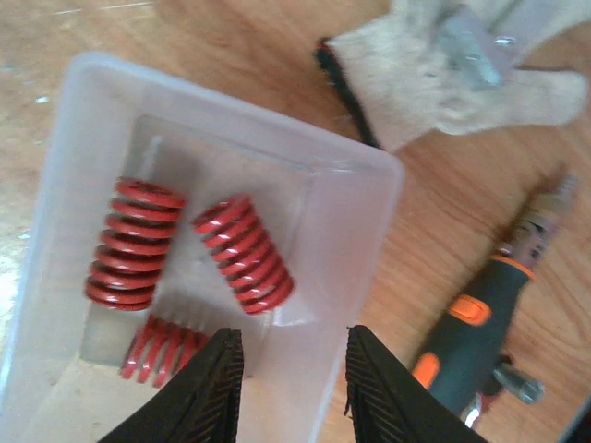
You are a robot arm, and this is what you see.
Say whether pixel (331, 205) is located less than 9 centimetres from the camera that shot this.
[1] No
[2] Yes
1
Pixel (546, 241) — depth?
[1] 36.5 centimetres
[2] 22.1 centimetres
2
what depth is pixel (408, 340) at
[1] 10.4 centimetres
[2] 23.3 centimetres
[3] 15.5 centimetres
2
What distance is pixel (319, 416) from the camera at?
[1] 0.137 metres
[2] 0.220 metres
1
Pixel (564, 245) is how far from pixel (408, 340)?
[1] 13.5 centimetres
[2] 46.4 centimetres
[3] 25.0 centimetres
1
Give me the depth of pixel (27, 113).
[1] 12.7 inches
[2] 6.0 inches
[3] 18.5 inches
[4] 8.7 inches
2
